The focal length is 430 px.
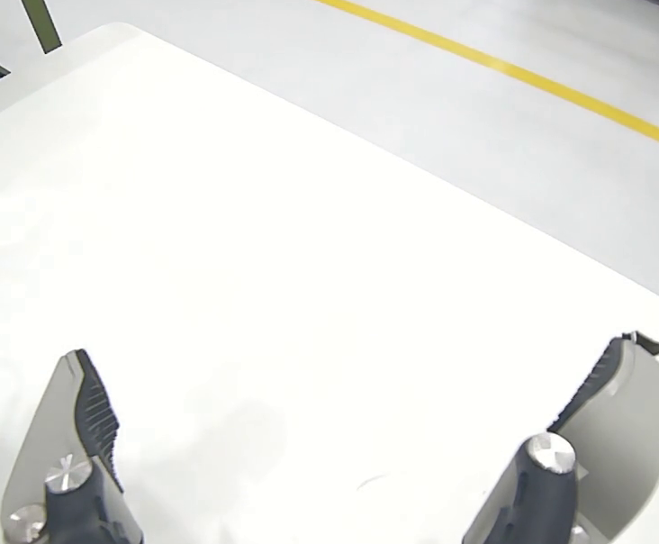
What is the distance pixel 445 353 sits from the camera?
13.99 inches

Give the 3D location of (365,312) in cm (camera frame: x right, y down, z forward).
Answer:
(2.6, 3.6, 37.5)

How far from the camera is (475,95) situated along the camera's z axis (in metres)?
1.734

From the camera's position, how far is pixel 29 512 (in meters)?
0.075

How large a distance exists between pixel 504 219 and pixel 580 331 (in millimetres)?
135

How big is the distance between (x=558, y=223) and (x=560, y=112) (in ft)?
2.002

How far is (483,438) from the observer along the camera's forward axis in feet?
1.033

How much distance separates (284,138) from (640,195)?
1411 mm

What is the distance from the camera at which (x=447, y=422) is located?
32.1 cm

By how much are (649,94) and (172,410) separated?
223.4 centimetres

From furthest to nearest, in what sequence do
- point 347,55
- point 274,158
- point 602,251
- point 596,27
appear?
1. point 596,27
2. point 347,55
3. point 602,251
4. point 274,158

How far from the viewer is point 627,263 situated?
1245 millimetres

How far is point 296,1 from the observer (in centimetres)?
218.6

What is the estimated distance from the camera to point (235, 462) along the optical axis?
11.73 inches

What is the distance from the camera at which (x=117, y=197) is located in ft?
1.460

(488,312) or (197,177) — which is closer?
(488,312)

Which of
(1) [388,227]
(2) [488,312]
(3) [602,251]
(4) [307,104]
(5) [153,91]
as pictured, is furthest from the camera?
(4) [307,104]

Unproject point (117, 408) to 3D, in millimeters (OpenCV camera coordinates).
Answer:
(-167, 105, 318)

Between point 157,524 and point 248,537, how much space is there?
0.207ft

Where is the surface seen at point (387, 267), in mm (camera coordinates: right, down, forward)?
(48, -3, 404)

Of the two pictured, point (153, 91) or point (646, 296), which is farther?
point (153, 91)

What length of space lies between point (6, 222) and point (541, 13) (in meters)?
2.548

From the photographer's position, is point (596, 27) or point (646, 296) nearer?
point (646, 296)
